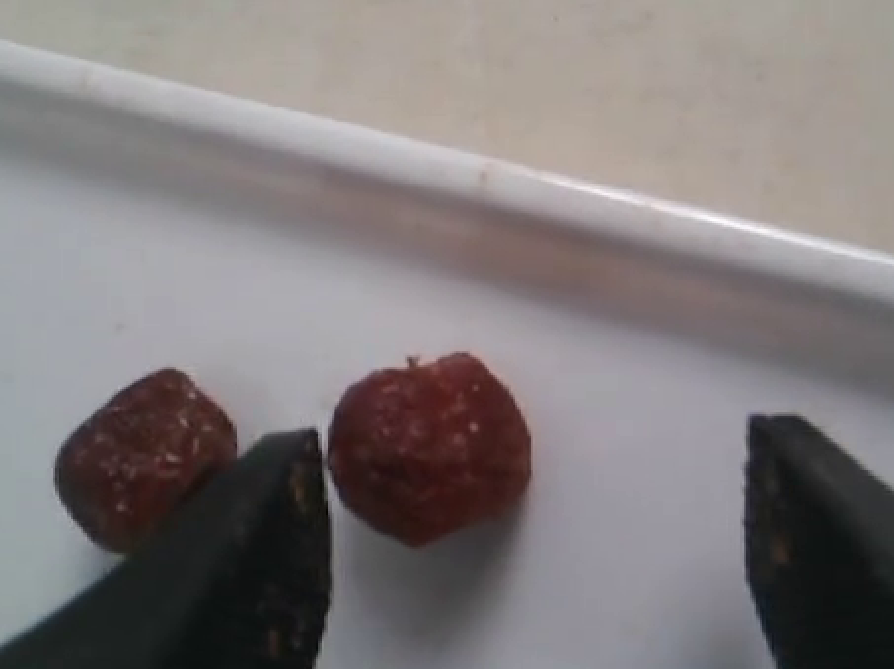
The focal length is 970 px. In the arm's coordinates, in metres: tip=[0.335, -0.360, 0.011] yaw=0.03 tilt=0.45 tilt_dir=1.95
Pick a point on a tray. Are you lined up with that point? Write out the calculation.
Tray: pixel (101, 225)
Going straight down, the gripper lands at: (557, 456)
Error right in the picture ≈ -0.079 m
Error up in the picture ≈ 0.035 m
Picture right, in the arm's axes = (cos(yaw), sin(yaw)) = (cos(0.03), sin(0.03)) = (1.000, 0.030)
Picture up, in the arm's axes = (-sin(yaw), cos(yaw)) = (-0.030, 1.000)
Move = error right × picture right + error up × picture up = -0.079 × (1.000, 0.030) + 0.035 × (-0.030, 1.000) = (-0.080, 0.033) m
New position = tip + move = (0.335, -0.360) + (-0.080, 0.033) = (0.255, -0.327) m
Distance to move = √((-0.080)² + 0.033²) = 0.087 m
Lined up (within 0.02 m)? 0.087 ≥ 0.02, so no
